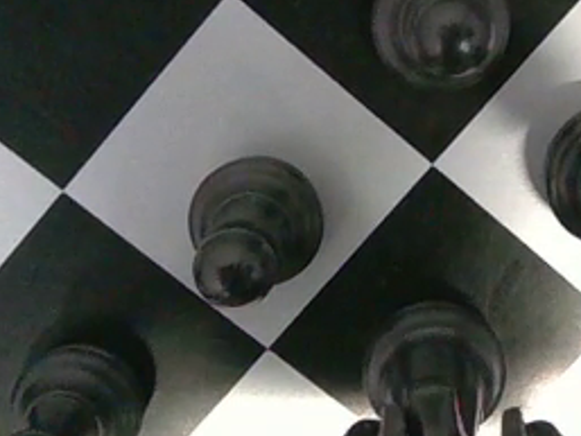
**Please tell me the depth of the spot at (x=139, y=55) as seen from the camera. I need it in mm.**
about 107 millimeters

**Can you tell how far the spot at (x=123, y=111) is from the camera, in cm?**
about 10.9 centimeters

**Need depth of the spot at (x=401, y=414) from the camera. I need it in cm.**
about 9.3 centimeters

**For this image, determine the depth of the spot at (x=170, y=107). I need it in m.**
about 0.108 meters

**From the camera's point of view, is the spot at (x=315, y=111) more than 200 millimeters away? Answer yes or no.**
no

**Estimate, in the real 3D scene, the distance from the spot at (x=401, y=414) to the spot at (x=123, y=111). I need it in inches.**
about 1.9 inches

